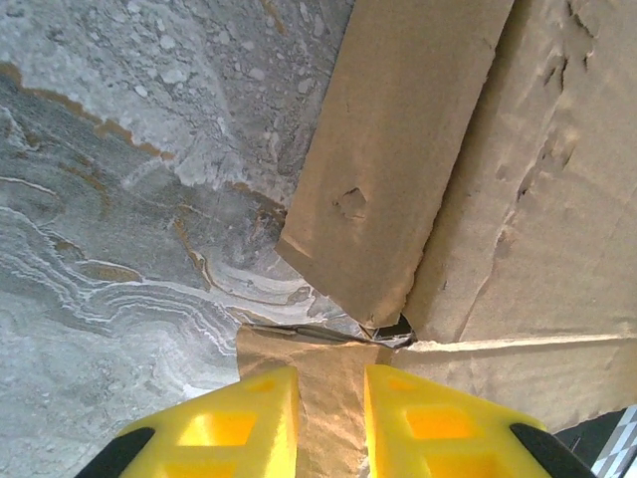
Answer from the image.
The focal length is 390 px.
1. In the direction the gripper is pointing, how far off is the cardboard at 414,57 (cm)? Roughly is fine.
3 centimetres
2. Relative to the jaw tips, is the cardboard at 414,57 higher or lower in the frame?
higher
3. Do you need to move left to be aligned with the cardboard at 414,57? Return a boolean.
false
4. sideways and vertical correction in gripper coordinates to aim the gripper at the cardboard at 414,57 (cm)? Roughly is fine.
2 centimetres right, 7 centimetres up
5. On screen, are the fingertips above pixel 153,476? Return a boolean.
true
